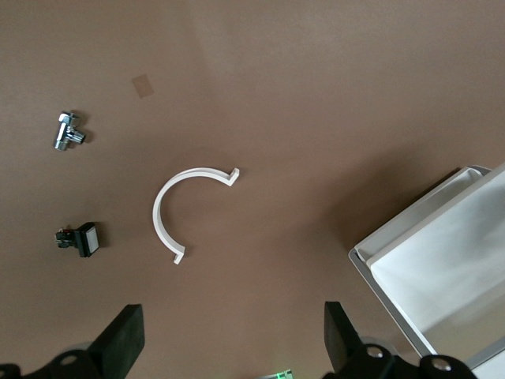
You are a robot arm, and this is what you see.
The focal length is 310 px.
the white curved strip offset from the fingertips along pointing direction: 13.3 in
left/right shift for the white curved strip: 3.0 in left
the white curved strip up/down from approach axis (gripper frame): 2.6 in up
